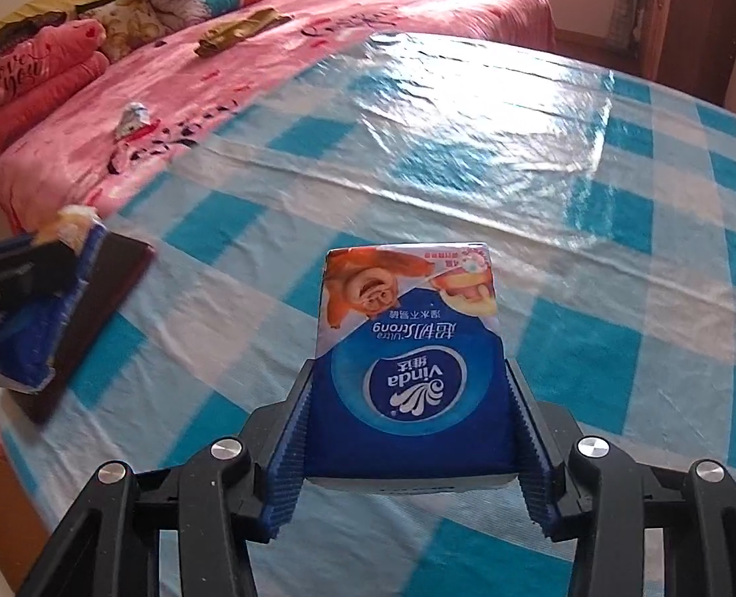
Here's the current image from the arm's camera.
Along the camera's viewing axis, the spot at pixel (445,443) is 4 inches out.
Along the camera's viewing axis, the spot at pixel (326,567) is 5 inches out.
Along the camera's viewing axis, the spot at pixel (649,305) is 7 inches out.
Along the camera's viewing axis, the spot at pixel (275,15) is 41 inches out.
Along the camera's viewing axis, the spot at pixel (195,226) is 10 inches out.
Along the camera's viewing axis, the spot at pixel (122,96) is 38 inches out.
